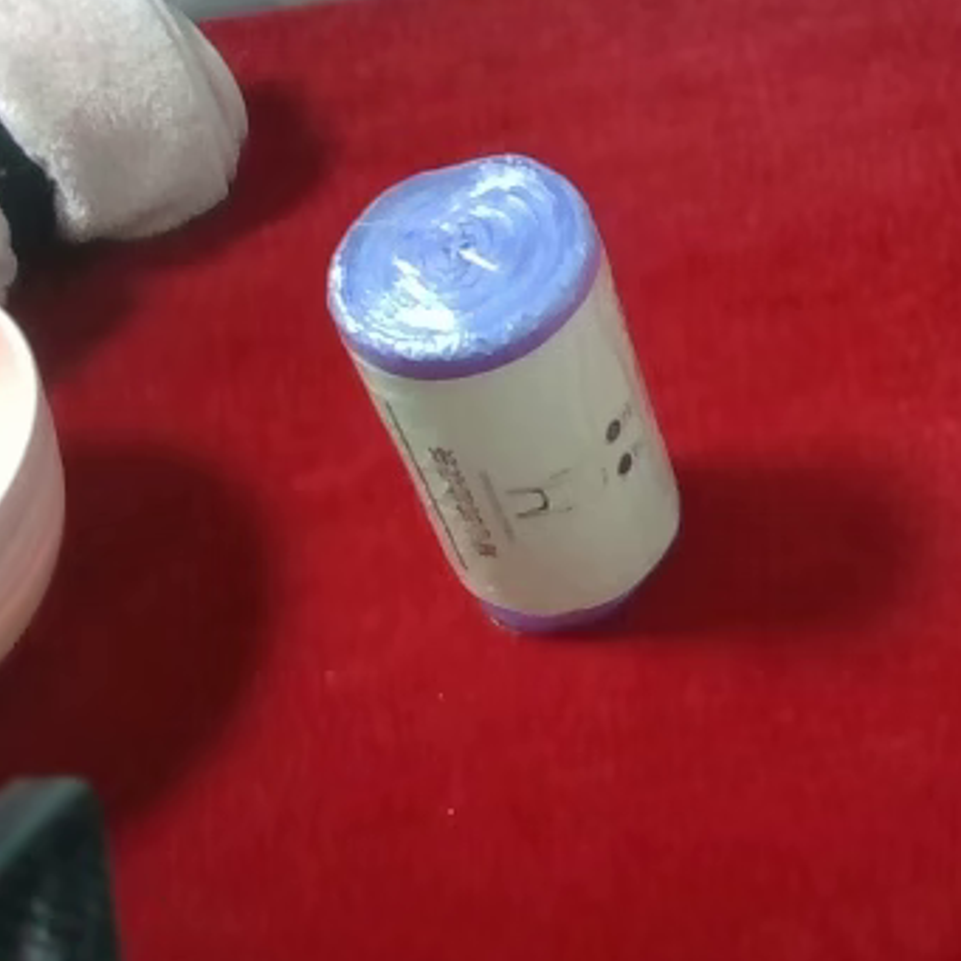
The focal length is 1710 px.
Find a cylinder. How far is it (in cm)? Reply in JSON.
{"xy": [508, 390], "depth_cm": 38.4}
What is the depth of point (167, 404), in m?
0.539
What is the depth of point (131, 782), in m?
0.453
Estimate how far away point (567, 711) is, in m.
0.446
